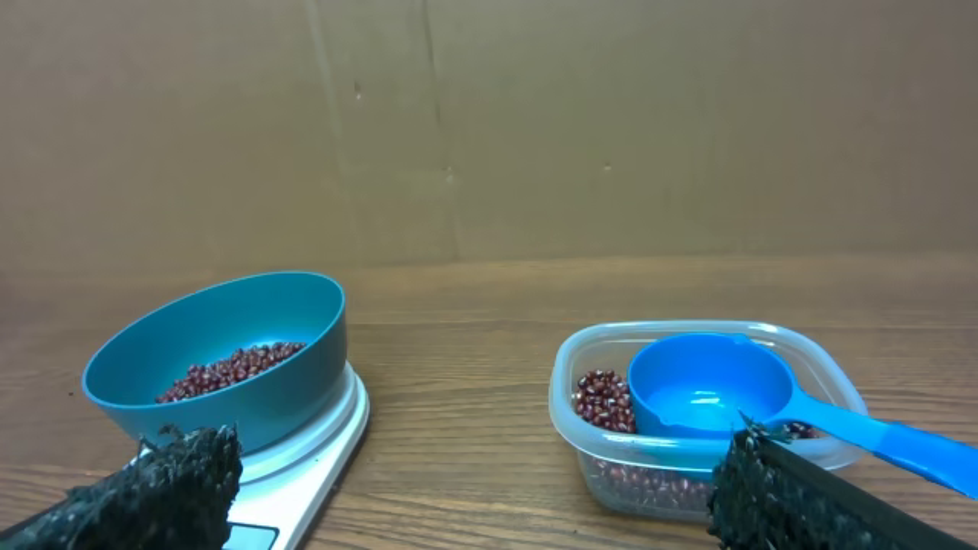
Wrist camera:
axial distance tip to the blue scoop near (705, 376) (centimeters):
19
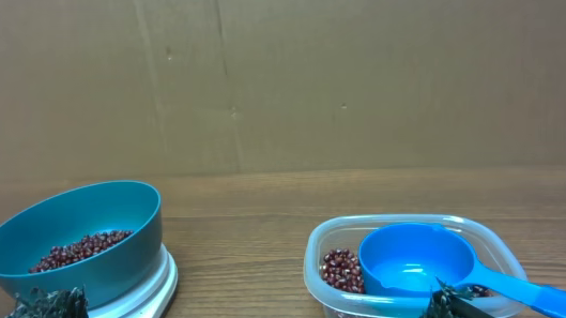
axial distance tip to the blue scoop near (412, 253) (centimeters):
19
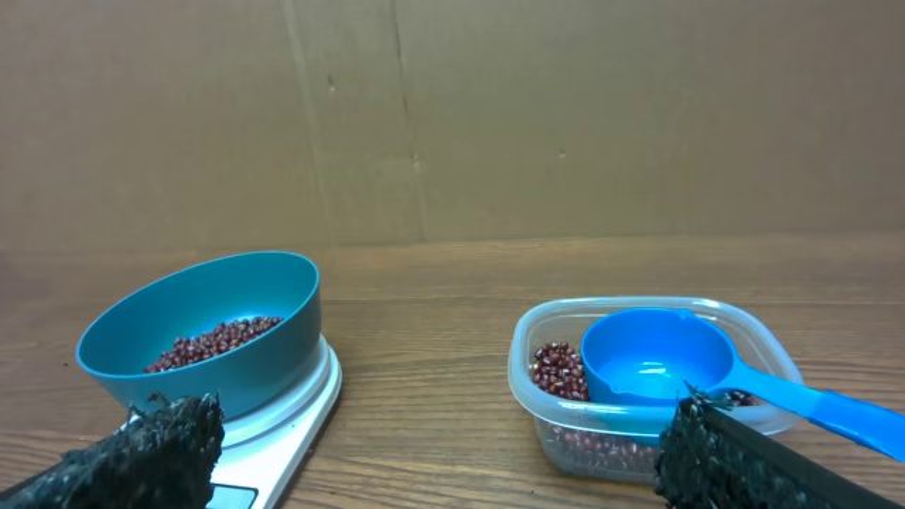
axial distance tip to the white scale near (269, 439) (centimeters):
16
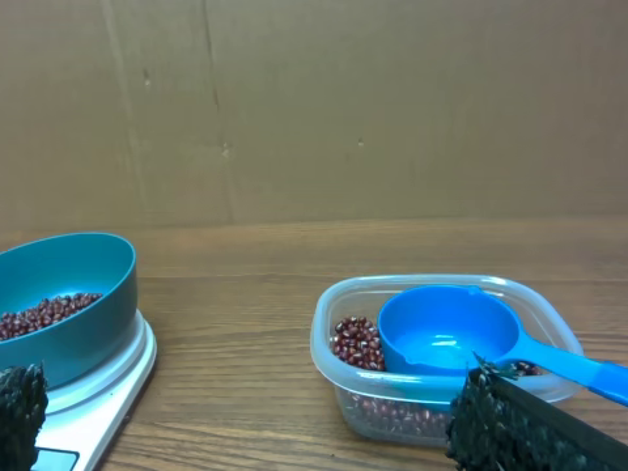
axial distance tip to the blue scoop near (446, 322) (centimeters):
19
